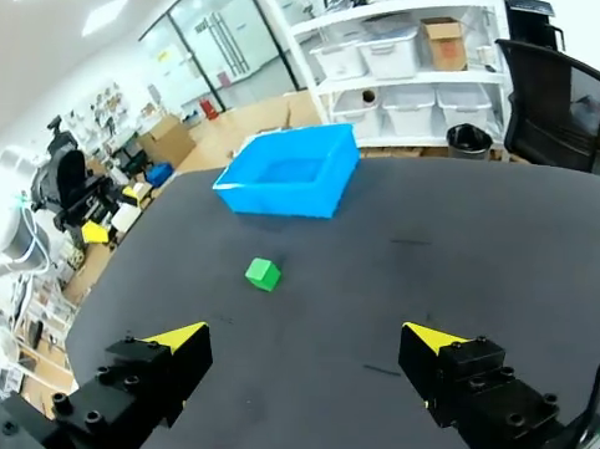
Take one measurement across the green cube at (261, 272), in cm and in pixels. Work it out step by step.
Actual size ≈ 4.3 cm
Edges: (249, 266), (278, 281)
Size in pixels = √((278 - 249)² + (281 - 266)²) = 33 px
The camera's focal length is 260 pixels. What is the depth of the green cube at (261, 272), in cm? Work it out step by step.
Depth = focal length · actual size / size in pixels = 260 · 4.3 / 33 = 33.9 cm
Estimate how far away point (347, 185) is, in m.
0.424
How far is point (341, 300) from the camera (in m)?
0.297
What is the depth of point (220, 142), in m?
2.726
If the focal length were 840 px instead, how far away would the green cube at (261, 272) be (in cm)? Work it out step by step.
Depth = focal length · actual size / size in pixels = 840 · 4.3 / 33 = 109.5 cm
